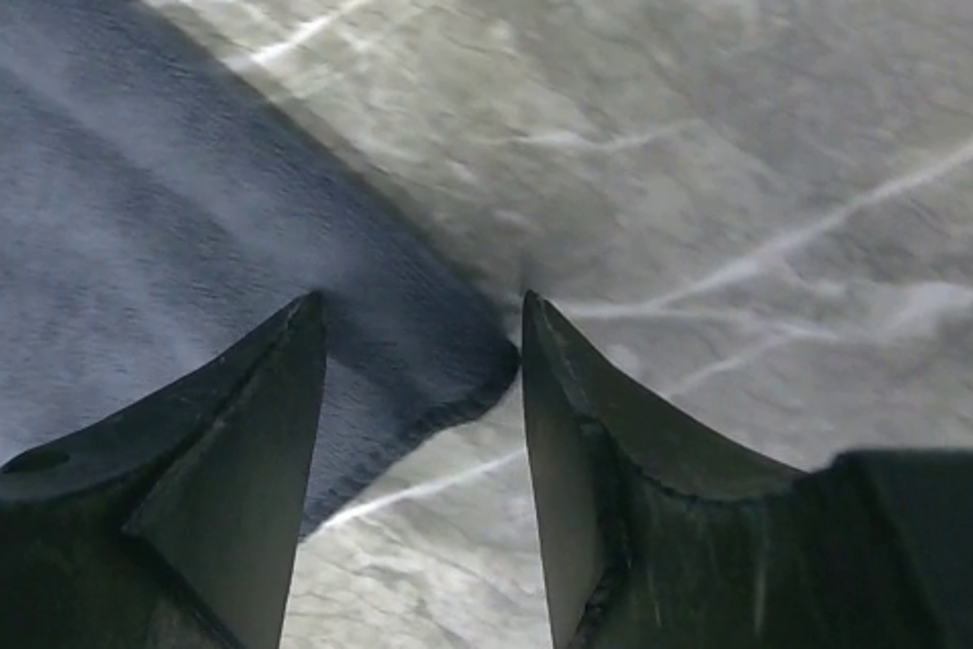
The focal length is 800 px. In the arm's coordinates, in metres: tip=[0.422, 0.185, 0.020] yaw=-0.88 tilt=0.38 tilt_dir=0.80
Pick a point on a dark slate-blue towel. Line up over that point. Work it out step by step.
Dark slate-blue towel: pixel (39, 209)
Going straight down, the gripper lands at: (421, 306)
Gap right in the picture: about -0.069 m
Gap up in the picture: about 0.020 m
Picture right, in the arm's axes = (cos(yaw), sin(yaw)) = (cos(-0.88), sin(-0.88)) = (0.637, -0.771)
Picture up, in the arm's axes = (-sin(yaw), cos(yaw)) = (0.771, 0.637)
Move = gap right * picture right + gap up * picture up = -0.069 * (0.637, -0.771) + 0.020 * (0.771, 0.637) = (-0.029, 0.066) m
Target = tip + move = (0.422, 0.185) + (-0.029, 0.066) = (0.393, 0.251) m
Length of the move = sqrt((-0.029)^2 + 0.066^2) = 0.072 m
Already lined up (within 0.02 m)? 0.072 >= 0.02, so no
